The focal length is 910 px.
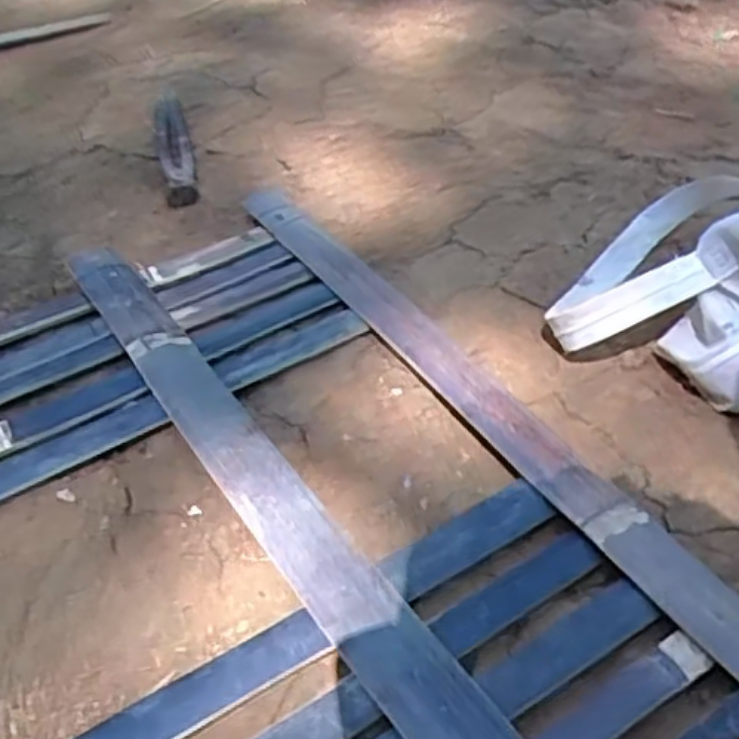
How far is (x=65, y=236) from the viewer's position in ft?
2.756

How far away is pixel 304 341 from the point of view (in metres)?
0.687

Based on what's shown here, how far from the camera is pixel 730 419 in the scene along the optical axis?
62.6 centimetres

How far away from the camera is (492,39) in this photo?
3.519ft

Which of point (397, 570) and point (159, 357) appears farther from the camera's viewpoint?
point (159, 357)

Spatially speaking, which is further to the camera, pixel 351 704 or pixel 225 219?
pixel 225 219

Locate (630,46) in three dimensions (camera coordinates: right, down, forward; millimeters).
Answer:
(299, -370, 1045)

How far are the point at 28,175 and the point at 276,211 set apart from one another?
28.3 centimetres

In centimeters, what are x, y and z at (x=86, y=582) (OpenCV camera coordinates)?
(-17.0, 12.8, 54.7)

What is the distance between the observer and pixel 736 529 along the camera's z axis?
1.834 ft

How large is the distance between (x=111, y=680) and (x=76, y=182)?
566 millimetres

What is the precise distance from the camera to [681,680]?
0.475m

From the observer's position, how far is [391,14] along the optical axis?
117.4 centimetres

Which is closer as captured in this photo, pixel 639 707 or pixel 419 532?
pixel 639 707

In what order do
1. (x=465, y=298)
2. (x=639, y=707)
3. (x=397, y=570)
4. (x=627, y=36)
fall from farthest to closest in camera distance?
1. (x=627, y=36)
2. (x=465, y=298)
3. (x=397, y=570)
4. (x=639, y=707)

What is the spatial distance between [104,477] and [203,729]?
203 mm

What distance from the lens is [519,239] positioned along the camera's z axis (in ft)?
2.586

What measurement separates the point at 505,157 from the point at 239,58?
15.09 inches

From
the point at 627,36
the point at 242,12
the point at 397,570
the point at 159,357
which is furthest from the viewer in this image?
the point at 242,12

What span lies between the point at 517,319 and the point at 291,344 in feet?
0.584

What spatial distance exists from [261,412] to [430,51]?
61.2 cm

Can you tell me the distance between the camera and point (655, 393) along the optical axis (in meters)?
0.653

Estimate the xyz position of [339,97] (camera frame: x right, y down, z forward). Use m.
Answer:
(-0.033, -0.301, 1.010)
